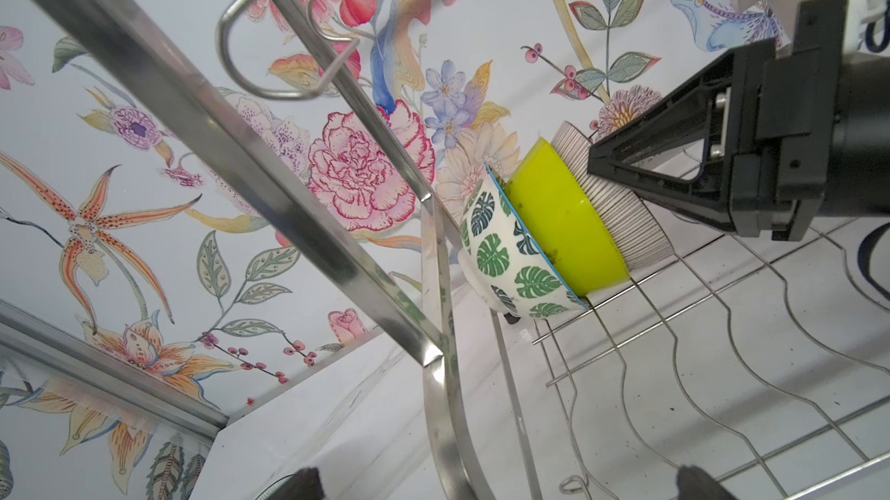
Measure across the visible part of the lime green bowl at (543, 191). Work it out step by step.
Real span ≈ 9.3 cm
Edges: (522, 160), (605, 287)
Apparent span = √((605 − 522)² + (287 − 160)²) = 152 px
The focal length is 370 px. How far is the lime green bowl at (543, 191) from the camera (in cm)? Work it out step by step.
Depth = focal length × real span / apparent span = 370 × 9.3 / 152 = 22.6 cm
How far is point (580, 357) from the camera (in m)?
0.313
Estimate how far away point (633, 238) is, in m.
0.204
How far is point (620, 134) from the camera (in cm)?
19.9
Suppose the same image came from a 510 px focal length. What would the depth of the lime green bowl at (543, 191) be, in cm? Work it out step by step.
Depth = focal length × real span / apparent span = 510 × 9.3 / 152 = 31.2 cm
